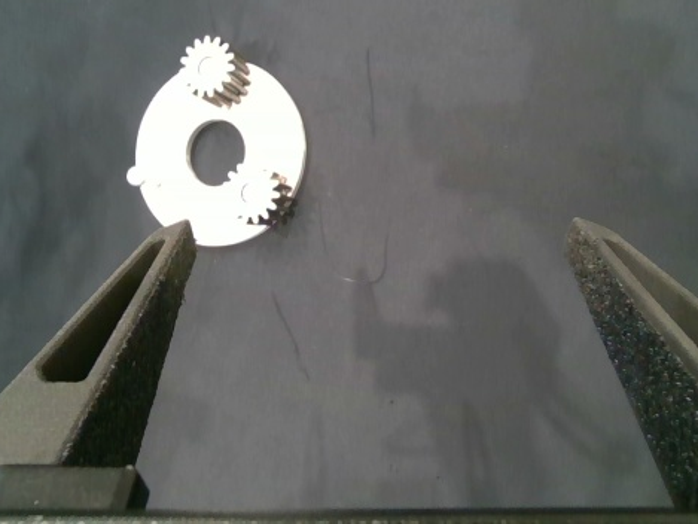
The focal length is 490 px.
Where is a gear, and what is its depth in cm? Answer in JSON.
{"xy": [215, 70], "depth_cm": 32.7}
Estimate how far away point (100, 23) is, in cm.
39.3
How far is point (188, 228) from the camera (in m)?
0.121
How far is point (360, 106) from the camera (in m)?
0.336
